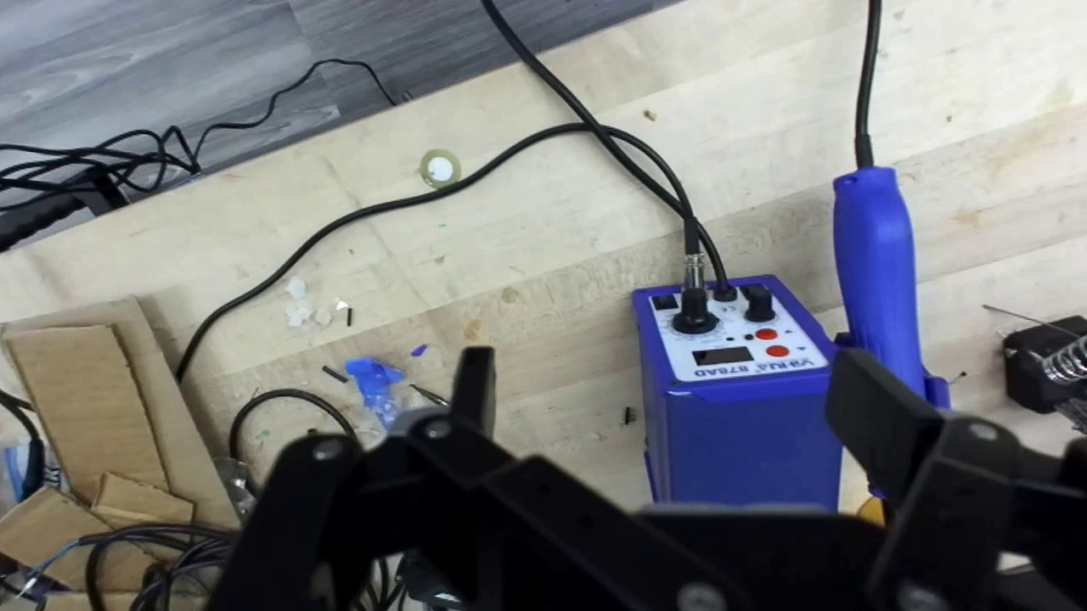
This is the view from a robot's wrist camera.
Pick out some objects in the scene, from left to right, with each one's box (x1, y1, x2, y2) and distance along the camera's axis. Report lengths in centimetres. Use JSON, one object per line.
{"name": "cardboard piece", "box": [0, 297, 239, 529], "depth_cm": 48.7}
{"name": "cardboard piece", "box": [0, 487, 154, 591], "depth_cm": 47.2}
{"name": "black cable", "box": [0, 59, 397, 211], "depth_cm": 66.6}
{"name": "black cable", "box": [0, 390, 45, 501], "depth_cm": 49.2}
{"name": "cardboard piece", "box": [5, 326, 167, 503], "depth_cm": 44.3}
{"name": "black cable", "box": [76, 524, 238, 611], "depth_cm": 49.1}
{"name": "cardboard piece", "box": [91, 473, 194, 529], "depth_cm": 47.9}
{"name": "blue plastic scrap", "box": [344, 358, 404, 429], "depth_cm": 46.7}
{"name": "black cable", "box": [481, 0, 700, 255], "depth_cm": 38.1}
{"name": "blue soldering station", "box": [633, 0, 949, 511], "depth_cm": 31.7}
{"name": "blue hot air gun", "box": [833, 0, 949, 407], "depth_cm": 33.7}
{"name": "black cable", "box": [854, 0, 881, 168], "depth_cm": 35.4}

